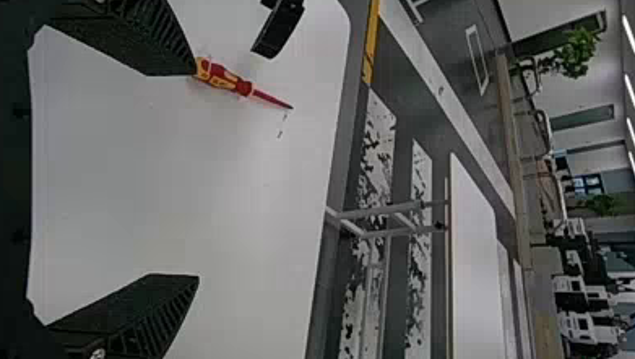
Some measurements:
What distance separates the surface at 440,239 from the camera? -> 3.08 m
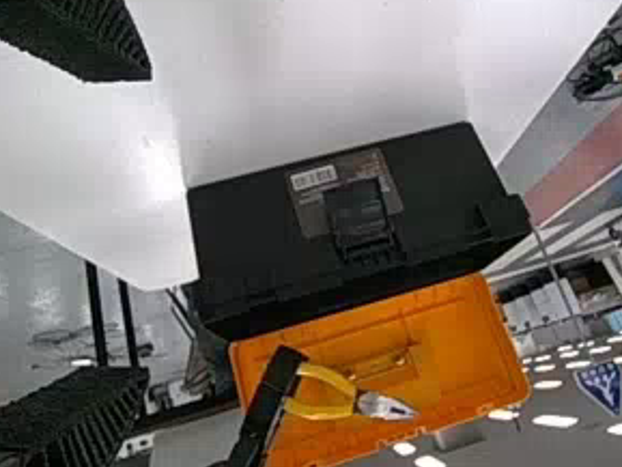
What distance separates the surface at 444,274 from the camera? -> 0.62 m
